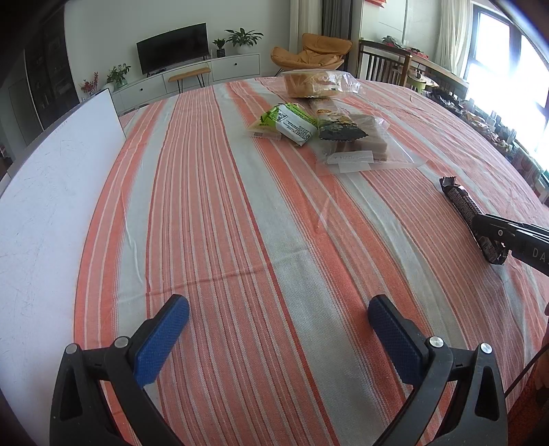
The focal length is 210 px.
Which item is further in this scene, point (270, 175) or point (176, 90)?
point (176, 90)

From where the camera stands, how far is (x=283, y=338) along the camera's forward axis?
10.2 centimetres

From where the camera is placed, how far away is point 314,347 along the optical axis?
98 mm

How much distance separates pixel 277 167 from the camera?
18.5cm

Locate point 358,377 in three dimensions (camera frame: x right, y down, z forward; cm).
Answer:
(4.2, 7.4, 8.6)

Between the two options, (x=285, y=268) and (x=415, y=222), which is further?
(x=415, y=222)

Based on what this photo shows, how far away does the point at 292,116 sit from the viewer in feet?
0.68

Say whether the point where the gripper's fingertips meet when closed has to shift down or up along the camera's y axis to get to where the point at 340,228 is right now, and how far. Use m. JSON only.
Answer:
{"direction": "up", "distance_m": 0.040}

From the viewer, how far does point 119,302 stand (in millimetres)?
108

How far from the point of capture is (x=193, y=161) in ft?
0.64

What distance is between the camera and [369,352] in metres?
0.09

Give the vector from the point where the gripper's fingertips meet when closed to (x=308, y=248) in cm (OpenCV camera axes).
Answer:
(2.0, -2.6, 0.3)

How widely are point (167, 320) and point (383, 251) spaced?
136 mm

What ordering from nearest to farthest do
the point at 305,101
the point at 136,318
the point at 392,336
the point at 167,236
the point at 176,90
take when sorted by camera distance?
1. the point at 392,336
2. the point at 136,318
3. the point at 167,236
4. the point at 305,101
5. the point at 176,90

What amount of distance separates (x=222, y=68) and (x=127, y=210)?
8.722 feet

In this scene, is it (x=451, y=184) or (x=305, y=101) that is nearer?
(x=451, y=184)

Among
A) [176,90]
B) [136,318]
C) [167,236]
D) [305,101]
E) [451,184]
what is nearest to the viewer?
[136,318]

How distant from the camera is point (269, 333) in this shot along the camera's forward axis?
10.3cm

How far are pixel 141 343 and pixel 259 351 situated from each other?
0.06 metres

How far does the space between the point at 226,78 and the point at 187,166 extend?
2.62 metres

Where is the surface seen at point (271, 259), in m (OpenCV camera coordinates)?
(-0.003, 0.015, 0.129)

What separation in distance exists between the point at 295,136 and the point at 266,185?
0.238ft

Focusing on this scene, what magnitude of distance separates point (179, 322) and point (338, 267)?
97 mm

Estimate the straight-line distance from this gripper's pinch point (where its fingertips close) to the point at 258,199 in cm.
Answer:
7.0

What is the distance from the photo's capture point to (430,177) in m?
0.18

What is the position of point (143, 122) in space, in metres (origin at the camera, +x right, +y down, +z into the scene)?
(-0.244, -0.207, 0.290)

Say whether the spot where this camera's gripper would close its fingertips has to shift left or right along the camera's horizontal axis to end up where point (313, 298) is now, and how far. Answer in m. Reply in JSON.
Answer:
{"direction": "right", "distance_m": 0.020}
